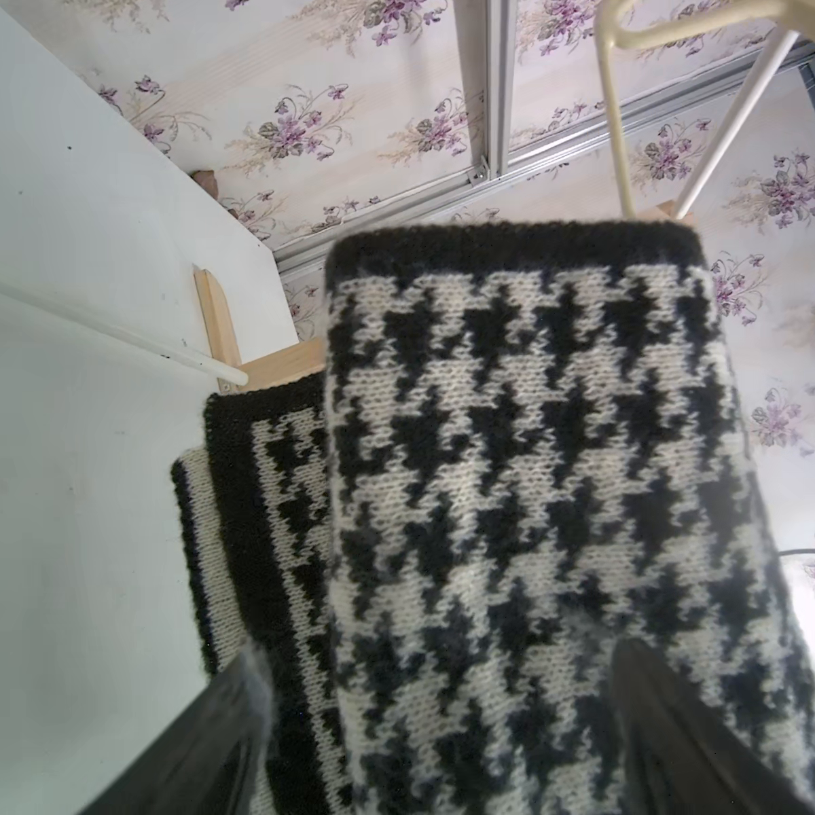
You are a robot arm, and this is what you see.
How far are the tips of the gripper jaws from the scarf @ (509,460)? 0.043 m
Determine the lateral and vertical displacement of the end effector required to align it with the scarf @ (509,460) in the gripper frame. 0.014 m right, 0.027 m up
